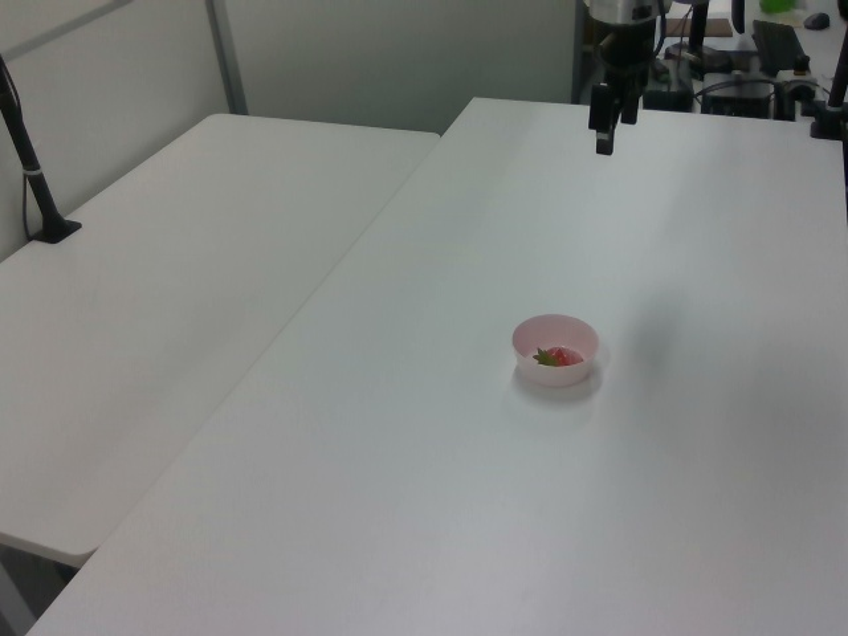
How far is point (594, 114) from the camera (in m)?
1.01
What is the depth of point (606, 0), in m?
0.95
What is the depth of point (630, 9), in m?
0.94
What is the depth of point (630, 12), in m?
0.94
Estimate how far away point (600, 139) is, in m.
1.05
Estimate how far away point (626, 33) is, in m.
0.97
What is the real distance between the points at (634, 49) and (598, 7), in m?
0.07
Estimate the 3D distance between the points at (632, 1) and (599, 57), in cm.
8.4
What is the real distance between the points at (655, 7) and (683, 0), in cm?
11.1
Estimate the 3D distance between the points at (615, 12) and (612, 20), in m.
0.01
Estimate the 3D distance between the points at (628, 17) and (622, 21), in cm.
0.9
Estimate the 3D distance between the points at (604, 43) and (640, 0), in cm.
6.7
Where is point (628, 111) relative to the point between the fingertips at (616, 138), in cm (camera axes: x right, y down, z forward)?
2.0, -4.0, 1.6
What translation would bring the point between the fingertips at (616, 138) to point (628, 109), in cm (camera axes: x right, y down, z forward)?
2.0, -4.3, 1.3
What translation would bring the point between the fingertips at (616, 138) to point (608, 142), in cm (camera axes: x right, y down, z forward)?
-2.2, 1.6, -4.8
